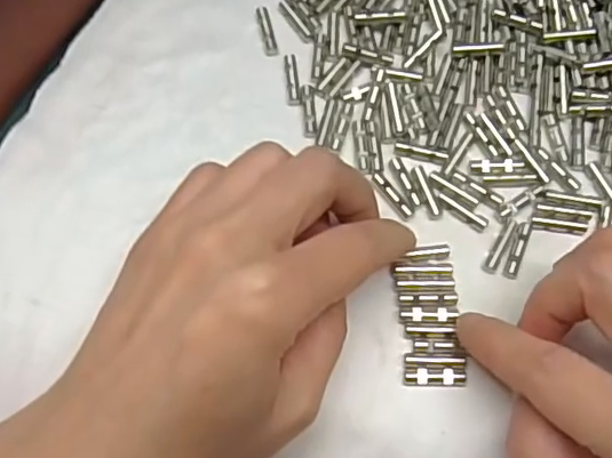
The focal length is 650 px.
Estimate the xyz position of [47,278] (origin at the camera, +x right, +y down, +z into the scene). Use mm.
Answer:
(-87, 16, 228)

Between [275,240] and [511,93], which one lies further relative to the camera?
[511,93]

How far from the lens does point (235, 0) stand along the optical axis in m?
0.26

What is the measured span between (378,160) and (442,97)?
36mm

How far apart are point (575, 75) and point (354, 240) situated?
123mm

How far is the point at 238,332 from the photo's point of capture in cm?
16.1

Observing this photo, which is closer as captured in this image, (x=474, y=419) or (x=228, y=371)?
(x=228, y=371)

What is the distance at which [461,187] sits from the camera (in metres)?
0.23

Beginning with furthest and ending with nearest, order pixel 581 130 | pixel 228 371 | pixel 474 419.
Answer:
pixel 581 130 > pixel 474 419 > pixel 228 371

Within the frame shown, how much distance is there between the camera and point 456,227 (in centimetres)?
23.2

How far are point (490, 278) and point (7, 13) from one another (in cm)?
19.4

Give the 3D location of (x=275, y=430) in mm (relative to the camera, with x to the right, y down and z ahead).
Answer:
(-8, 54, 179)

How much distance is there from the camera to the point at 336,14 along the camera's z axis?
10.09 inches

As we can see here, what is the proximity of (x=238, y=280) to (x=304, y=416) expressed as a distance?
4.9 centimetres

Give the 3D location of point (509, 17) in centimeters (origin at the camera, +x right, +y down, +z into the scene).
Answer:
(8.0, -8.3, 24.8)

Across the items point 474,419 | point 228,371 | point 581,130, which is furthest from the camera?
point 581,130

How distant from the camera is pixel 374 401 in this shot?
0.701ft

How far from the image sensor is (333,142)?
239 millimetres

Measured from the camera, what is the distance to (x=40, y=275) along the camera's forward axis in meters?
0.23

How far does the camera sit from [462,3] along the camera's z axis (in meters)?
0.26

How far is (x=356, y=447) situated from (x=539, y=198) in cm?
10.7

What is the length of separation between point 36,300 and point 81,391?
0.06 metres

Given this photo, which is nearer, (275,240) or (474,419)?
(275,240)
